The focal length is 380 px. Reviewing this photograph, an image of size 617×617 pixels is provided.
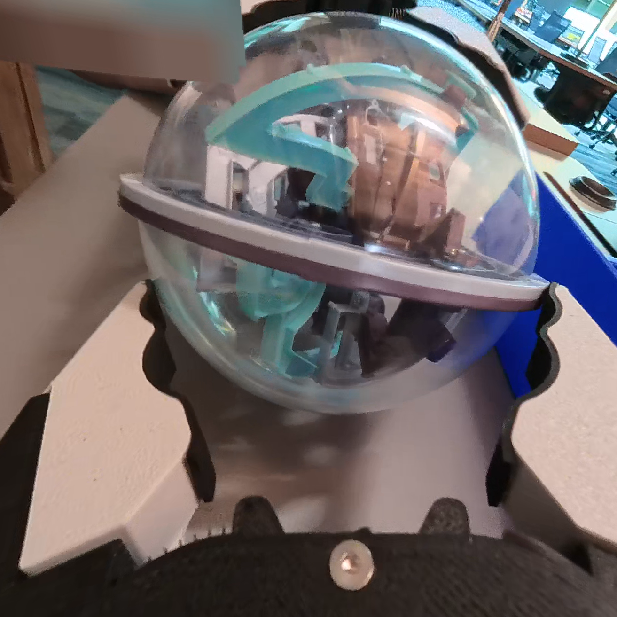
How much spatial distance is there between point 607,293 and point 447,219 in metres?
0.13

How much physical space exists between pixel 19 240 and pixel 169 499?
0.21 meters

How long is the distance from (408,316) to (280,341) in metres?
0.04

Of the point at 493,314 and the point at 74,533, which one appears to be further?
the point at 493,314

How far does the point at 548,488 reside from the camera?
0.06m

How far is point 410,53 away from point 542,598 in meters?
0.14

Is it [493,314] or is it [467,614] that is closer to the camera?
[467,614]

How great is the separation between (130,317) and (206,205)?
0.119ft

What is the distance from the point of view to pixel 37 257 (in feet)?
0.70

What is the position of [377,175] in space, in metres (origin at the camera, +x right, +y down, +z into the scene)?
(0.020, -0.038, 0.105)

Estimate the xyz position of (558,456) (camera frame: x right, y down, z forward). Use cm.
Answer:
(4.5, 2.6, 6.3)

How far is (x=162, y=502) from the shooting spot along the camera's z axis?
67 millimetres

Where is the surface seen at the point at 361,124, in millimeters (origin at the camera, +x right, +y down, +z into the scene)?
(16, -53, 107)

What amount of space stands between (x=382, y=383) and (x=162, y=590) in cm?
8.4

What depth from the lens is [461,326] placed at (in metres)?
0.11

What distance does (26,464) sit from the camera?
7.2 centimetres

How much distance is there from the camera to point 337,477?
0.17 meters

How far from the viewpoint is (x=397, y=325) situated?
11.2 cm

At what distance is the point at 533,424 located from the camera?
6.9 centimetres

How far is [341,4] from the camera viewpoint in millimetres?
196
